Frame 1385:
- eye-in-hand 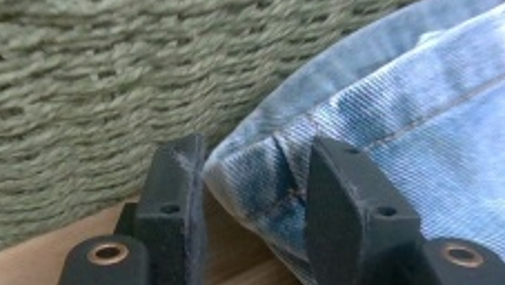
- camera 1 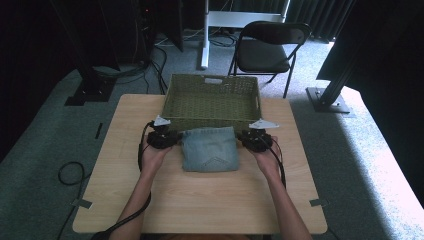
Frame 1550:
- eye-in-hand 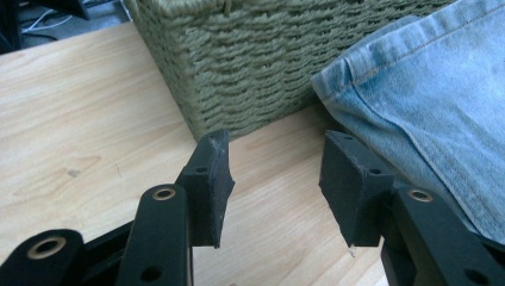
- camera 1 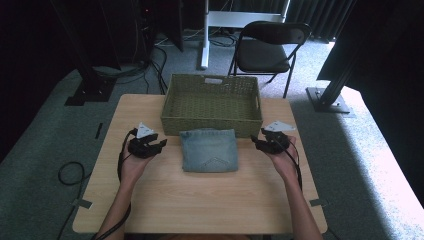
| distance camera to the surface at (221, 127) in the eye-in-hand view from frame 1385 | 18.6 cm |
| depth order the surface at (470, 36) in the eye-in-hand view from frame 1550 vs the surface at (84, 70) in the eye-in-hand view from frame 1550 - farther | the surface at (84, 70) in the eye-in-hand view from frame 1550 |
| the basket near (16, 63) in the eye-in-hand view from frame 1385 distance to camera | 10.6 cm |
